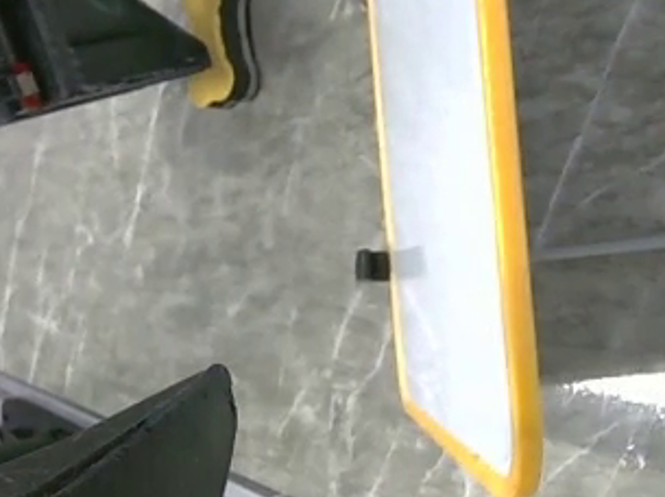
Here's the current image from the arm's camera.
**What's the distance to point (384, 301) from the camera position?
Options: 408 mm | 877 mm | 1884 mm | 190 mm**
408 mm

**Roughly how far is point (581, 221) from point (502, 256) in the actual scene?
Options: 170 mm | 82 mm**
170 mm

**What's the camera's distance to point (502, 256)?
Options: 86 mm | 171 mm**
171 mm

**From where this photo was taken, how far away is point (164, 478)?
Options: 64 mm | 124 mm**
124 mm

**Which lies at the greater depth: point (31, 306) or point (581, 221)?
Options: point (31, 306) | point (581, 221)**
point (31, 306)

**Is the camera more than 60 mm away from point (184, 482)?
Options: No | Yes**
Yes

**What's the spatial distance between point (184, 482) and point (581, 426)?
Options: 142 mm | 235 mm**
235 mm

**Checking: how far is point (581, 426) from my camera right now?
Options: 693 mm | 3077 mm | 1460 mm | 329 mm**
329 mm

